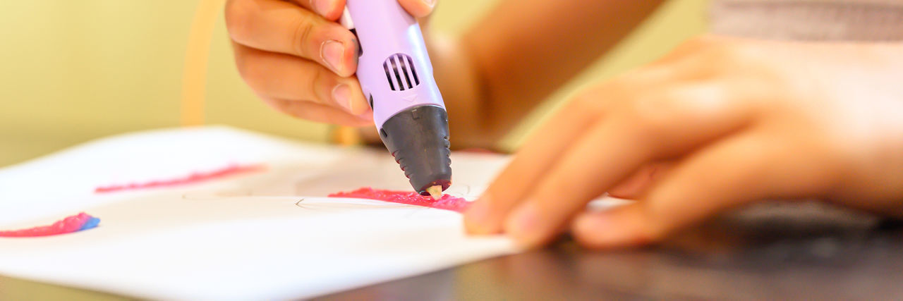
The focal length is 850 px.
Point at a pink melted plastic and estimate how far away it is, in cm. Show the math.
Pixel: (184, 178)
Edge pixels: (94, 191), (265, 166)
Size in pixels = sqrt((265 - 94)^2 + (191 - 166)^2) = 173 px
Physical size: about 6.5 cm
Distance = focal length * physical size / size in pixels = 850 * 6.5 / 173 = 31.9 cm
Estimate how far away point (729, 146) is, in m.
0.177
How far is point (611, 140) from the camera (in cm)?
18.0
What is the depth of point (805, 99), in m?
0.181
